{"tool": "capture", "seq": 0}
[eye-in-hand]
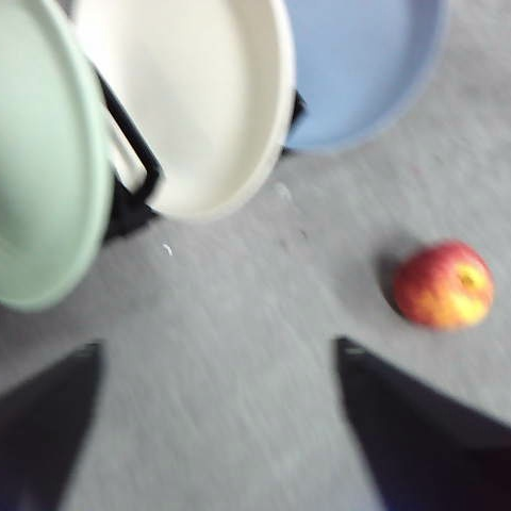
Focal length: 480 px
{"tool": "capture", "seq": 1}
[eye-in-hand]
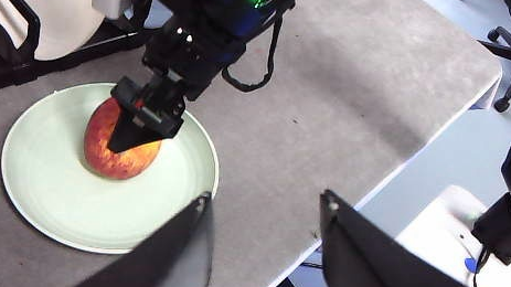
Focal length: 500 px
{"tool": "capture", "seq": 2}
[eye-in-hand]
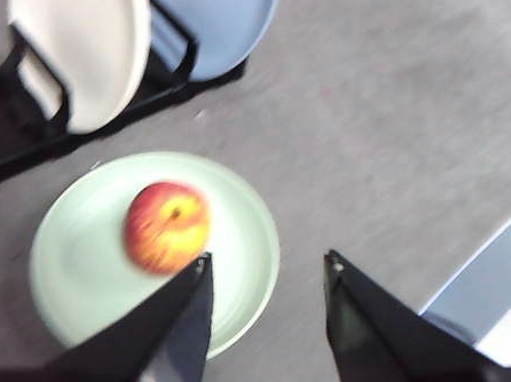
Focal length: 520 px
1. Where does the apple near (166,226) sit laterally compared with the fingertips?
left 82 millimeters
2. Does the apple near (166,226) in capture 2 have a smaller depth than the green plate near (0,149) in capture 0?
no
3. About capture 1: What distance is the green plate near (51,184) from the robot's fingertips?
roughly 399 millimeters
